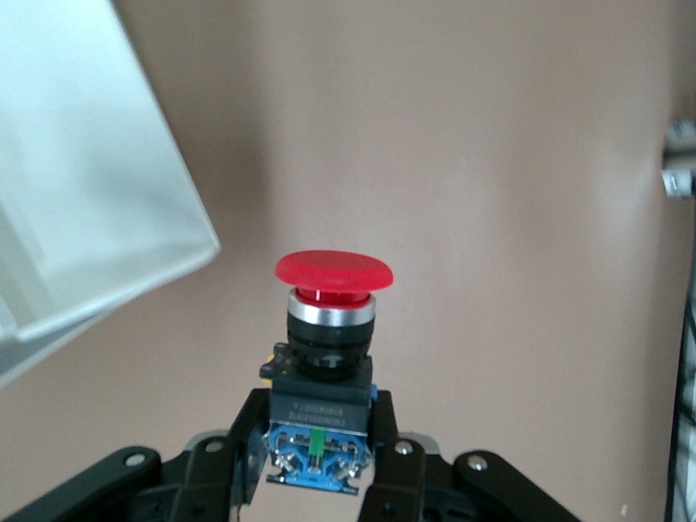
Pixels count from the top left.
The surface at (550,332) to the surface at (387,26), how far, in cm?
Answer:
About 37.7 centimeters apart.
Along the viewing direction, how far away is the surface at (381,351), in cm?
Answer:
About 46.7 centimeters from the camera.
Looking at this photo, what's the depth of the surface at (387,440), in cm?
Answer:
Depth: 12.2 centimeters.
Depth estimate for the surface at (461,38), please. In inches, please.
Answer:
It's roughly 16.5 inches from the lens.
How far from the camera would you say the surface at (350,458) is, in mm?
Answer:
That's 138 millimeters.
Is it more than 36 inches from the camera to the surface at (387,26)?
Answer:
no
